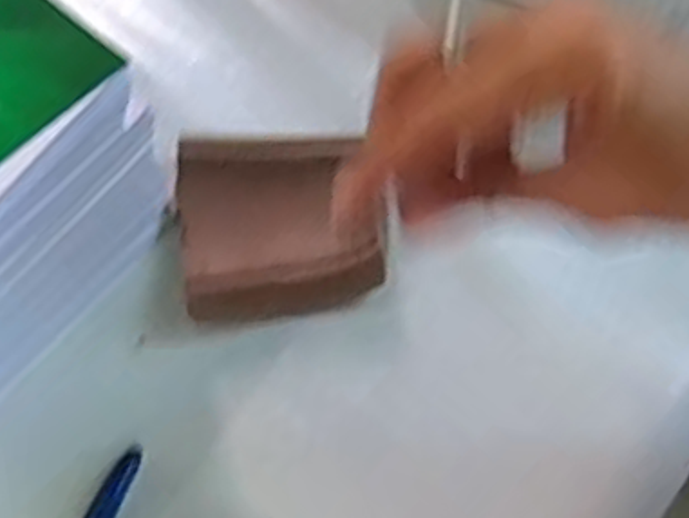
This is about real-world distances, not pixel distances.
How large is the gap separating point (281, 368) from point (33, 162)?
0.436 ft

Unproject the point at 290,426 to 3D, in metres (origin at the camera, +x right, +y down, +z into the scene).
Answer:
(-0.022, 0.066, 0.413)

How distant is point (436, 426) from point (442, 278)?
0.202ft

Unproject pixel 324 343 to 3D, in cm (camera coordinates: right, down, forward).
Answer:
(-0.9, 3.4, 42.4)

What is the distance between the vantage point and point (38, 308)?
16.18 inches

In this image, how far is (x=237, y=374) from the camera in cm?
41.8

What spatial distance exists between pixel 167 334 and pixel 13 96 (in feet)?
0.40

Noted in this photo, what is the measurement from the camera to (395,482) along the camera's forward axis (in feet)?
1.35

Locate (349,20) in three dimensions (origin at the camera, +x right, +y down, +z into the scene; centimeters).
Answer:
(0.2, -12.4, 52.0)

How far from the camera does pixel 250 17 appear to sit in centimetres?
51.9

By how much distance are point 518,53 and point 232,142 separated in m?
0.21

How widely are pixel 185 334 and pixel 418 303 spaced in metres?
0.10

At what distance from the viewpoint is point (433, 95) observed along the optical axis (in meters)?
0.28

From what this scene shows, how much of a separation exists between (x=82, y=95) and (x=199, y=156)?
0.10m

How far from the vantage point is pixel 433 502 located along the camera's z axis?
41.0 centimetres

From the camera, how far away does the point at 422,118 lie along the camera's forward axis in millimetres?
280

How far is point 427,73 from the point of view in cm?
28.7

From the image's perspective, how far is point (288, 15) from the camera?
523 mm
